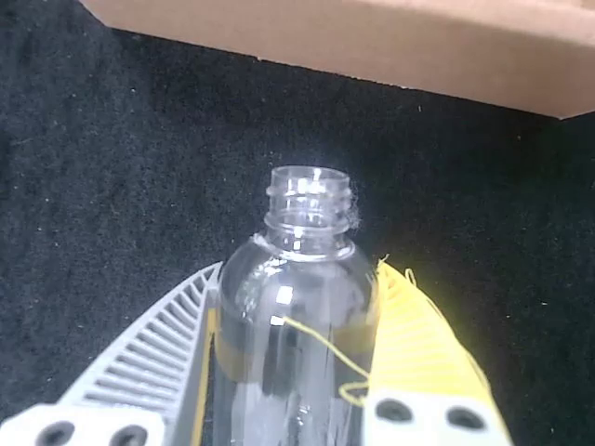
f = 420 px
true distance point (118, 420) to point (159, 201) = 9.4 centimeters
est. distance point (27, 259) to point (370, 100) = 13.9 centimeters
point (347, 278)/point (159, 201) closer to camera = point (347, 278)
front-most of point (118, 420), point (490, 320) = point (118, 420)
